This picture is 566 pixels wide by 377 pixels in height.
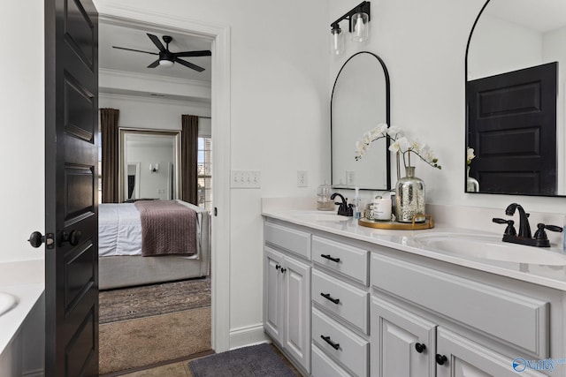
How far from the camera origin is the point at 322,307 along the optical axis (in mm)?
1655

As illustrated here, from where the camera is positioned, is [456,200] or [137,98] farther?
[137,98]

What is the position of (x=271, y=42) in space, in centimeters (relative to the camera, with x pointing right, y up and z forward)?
(-8, 102, 235)

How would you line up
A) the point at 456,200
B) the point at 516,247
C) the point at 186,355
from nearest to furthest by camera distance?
the point at 516,247, the point at 456,200, the point at 186,355

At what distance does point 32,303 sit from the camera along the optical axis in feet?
4.85

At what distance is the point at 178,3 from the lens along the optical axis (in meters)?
2.09

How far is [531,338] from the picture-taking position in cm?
80

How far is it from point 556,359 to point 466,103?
1.15 meters

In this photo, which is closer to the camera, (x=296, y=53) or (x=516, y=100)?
(x=516, y=100)

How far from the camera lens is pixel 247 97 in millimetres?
2271

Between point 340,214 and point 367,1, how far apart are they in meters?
1.41

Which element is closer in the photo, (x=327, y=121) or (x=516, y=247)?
(x=516, y=247)

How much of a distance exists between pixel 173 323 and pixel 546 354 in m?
2.48

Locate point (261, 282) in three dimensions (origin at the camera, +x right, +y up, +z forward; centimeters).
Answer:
(-15, -65, 232)

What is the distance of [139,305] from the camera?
302 centimetres

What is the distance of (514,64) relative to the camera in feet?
4.63

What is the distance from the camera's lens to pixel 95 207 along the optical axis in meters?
1.79

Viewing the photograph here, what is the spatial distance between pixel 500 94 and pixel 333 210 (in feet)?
4.04

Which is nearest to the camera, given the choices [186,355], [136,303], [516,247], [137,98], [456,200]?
[516,247]

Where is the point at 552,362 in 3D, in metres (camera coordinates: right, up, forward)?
(0.62, -0.40, 0.77)

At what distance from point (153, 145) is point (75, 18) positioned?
4864 mm

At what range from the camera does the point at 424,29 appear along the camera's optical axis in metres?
1.81

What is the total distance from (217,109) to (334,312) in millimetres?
1444
